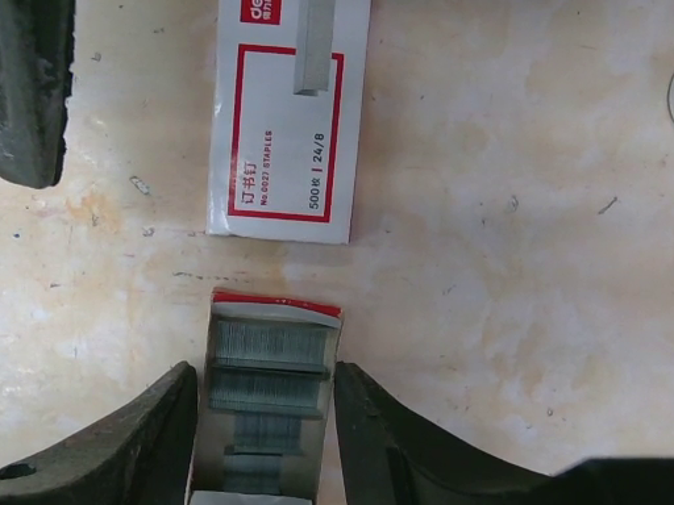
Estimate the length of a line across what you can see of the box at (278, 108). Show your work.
True size ≈ 4.1 cm
Opposite edges: (214, 105), (360, 114)
Apparent size = √((360 − 214)² + (114 − 105)²) = 146 px
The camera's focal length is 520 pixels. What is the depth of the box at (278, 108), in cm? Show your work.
Depth = focal length × true size / apparent size = 520 × 4.1 / 146 = 14.6 cm
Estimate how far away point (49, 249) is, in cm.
14.2
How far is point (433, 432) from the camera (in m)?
0.094
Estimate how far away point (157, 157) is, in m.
0.141
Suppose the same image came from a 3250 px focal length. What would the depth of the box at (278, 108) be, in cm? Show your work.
Depth = focal length × true size / apparent size = 3250 × 4.1 / 146 = 91.3 cm
